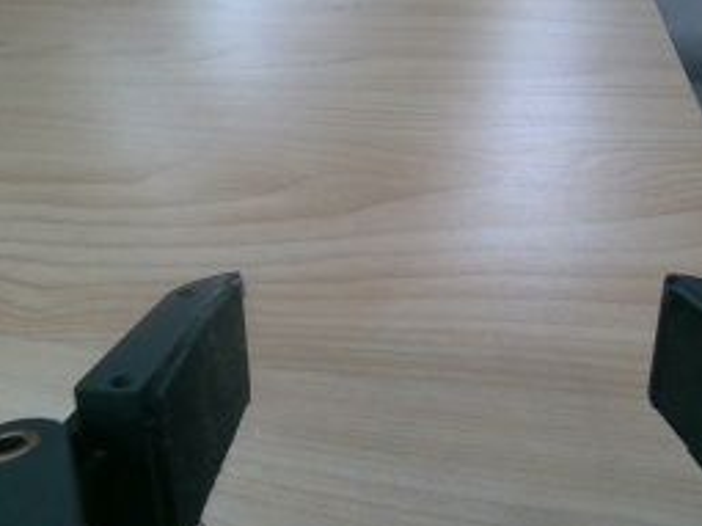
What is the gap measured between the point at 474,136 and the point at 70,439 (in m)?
0.19

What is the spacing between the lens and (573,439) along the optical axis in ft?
0.44

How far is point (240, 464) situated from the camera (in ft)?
0.45

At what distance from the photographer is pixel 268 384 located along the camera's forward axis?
0.501 ft

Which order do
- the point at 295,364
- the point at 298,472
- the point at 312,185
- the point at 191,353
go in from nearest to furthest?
the point at 191,353, the point at 298,472, the point at 295,364, the point at 312,185

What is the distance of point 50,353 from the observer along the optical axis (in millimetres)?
165

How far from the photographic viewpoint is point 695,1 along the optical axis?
1.96 metres

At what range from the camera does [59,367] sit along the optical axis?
162 millimetres

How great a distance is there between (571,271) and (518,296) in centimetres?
2.0

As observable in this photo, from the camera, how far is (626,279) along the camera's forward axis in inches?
6.66

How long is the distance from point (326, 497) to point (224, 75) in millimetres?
210

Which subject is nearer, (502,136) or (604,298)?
(604,298)

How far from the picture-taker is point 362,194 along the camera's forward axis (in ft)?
0.68

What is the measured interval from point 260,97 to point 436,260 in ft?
0.42

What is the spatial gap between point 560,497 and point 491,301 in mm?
59

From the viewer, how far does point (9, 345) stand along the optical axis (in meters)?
0.17

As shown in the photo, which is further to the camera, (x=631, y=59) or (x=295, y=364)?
(x=631, y=59)

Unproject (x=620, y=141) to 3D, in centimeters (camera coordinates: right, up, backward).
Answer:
(10.4, 4.7, -22.2)

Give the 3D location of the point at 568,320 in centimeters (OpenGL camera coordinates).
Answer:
(6.0, -1.6, -16.0)

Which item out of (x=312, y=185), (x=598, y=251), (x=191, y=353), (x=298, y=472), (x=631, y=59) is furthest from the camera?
(x=631, y=59)

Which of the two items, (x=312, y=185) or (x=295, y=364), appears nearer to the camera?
(x=295, y=364)

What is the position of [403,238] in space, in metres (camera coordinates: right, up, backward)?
(0.017, 0.008, -0.189)

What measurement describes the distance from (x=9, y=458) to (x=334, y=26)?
292 millimetres
